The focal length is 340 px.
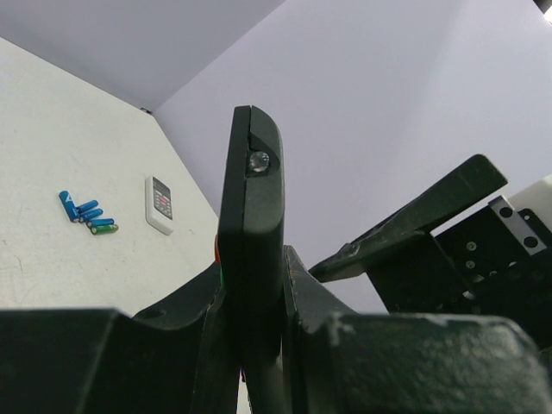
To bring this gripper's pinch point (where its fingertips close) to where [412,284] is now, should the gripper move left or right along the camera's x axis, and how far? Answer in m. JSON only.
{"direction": "right", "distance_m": 0.092}

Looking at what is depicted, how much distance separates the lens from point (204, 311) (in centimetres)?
7.6

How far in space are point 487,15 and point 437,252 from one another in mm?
833

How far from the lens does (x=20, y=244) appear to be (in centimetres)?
33.5

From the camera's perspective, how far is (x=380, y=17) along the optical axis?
0.825 metres

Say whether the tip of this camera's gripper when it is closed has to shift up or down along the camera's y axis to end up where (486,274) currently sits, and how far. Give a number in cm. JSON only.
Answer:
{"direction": "down", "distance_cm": 2.1}

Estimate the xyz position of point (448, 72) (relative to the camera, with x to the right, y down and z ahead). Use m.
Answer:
(0.408, -0.324, 0.784)

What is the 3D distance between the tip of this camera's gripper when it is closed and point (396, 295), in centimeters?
11.3

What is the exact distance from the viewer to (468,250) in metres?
0.207

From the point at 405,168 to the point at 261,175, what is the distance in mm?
788

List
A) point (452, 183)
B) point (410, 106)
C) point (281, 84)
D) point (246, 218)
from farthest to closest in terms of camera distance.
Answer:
point (281, 84) > point (410, 106) > point (452, 183) > point (246, 218)

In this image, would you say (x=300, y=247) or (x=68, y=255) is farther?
(x=300, y=247)

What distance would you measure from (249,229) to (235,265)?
0.40 inches

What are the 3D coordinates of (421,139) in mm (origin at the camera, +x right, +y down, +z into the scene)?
(345, -168, 792)

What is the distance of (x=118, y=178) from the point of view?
0.575 m

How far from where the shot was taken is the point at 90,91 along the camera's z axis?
2.248 feet

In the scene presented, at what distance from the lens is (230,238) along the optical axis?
0.229 feet

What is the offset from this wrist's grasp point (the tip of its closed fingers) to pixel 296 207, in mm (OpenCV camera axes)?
(60, -26, 708)

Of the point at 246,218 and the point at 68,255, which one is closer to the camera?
the point at 246,218

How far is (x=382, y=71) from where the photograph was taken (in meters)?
0.819

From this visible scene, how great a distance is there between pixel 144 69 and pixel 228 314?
2.855 ft

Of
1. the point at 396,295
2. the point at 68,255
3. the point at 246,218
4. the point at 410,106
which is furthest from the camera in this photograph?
the point at 410,106

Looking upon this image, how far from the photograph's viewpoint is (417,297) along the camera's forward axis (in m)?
0.209

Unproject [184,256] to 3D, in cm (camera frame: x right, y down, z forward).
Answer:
(-16.0, 8.1, 60.2)

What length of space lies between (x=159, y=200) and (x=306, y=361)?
0.622 m

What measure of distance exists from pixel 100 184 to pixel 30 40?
0.317 meters

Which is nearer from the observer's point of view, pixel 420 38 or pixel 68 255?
pixel 68 255
